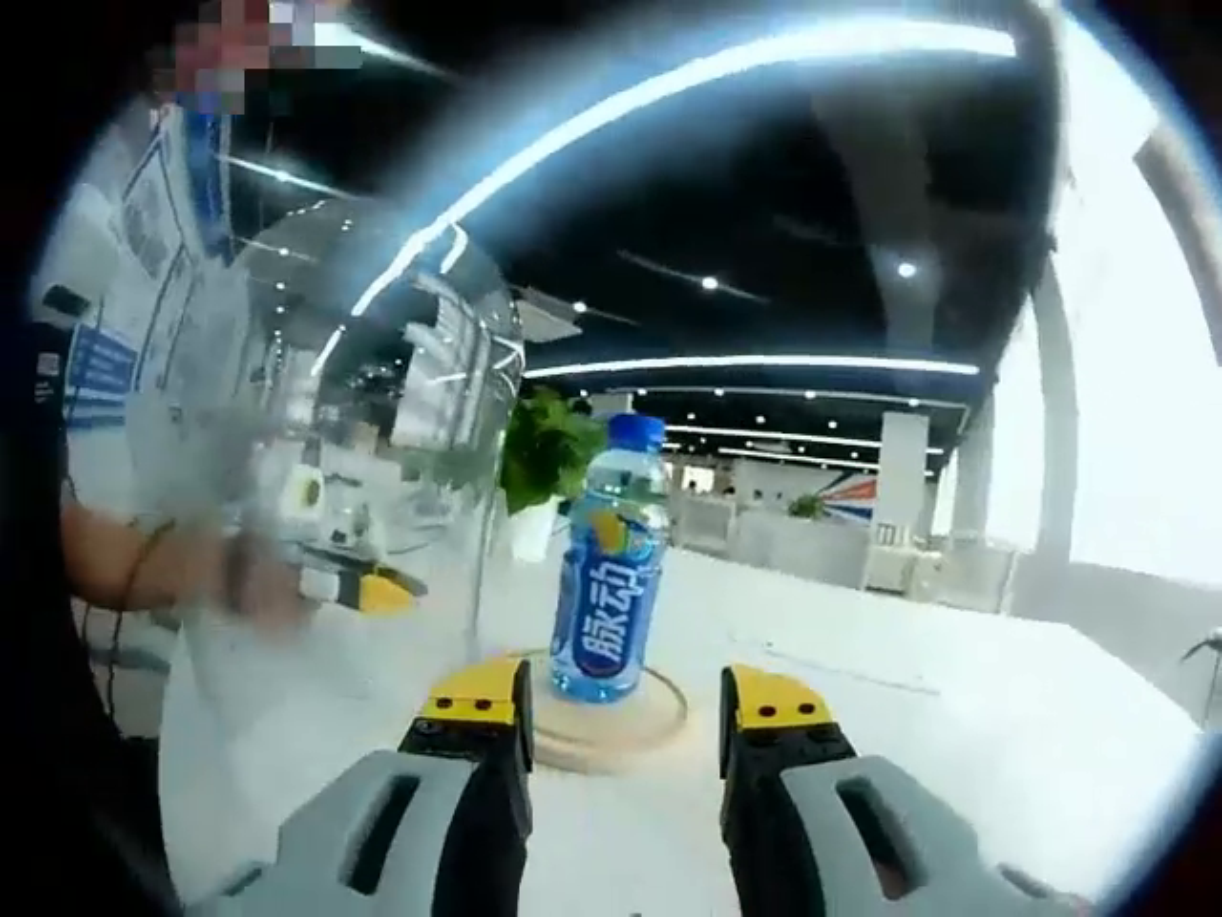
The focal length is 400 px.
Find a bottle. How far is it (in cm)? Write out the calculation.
Location: (611, 574)
Endpoints: (564, 552), (662, 565)
Apparent size = sqrt((662 - 564)**2 + (565 - 552)**2) = 99 px
Real size ~ 6.7 cm
Depth = focal length * real size / apparent size = 400 * 6.7 / 99 = 27.1 cm
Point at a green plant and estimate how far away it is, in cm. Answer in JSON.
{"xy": [552, 444], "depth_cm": 64.4}
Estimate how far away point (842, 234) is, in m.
2.150
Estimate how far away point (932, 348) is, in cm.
293.8
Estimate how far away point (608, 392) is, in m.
5.655
